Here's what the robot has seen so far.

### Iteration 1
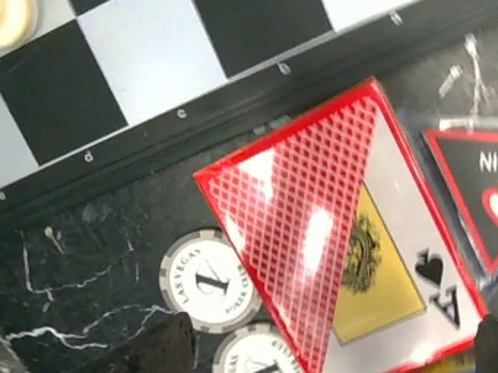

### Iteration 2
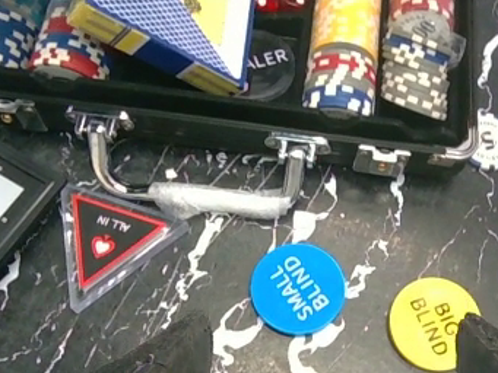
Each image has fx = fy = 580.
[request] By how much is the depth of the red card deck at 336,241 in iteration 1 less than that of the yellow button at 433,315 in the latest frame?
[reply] 12.2 cm
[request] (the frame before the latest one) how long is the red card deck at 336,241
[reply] about 9.2 cm
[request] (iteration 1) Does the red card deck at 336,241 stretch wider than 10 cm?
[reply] no
